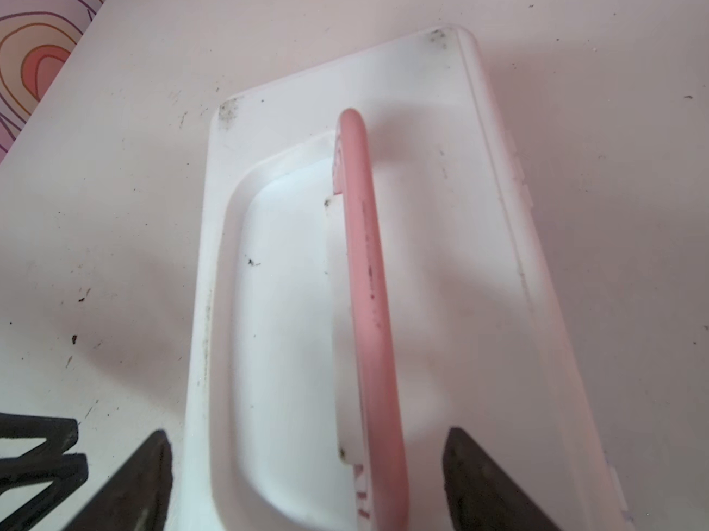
Input: left or right of the jaws: the long pink handle near (366,311)
Reply in plain English.
Output: Right, that's it.
Input: In the direction the gripper is pointing, how far off is the long pink handle near (366,311)? Round it. Reply in plain English.
Output: About 2 centimetres.
Input: In image space from the wrist cam, does the gripper go up or down toward the long pink handle near (366,311)? Reply in plain English.
Output: That's a move up.
